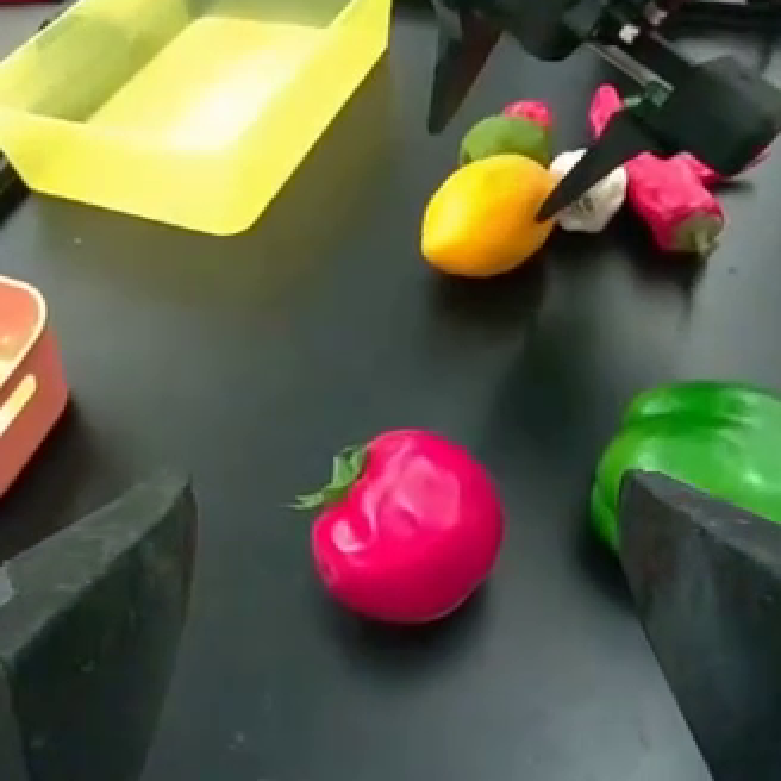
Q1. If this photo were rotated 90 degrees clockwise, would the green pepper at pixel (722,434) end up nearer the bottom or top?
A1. bottom

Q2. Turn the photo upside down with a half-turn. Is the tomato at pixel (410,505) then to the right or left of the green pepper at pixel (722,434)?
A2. right

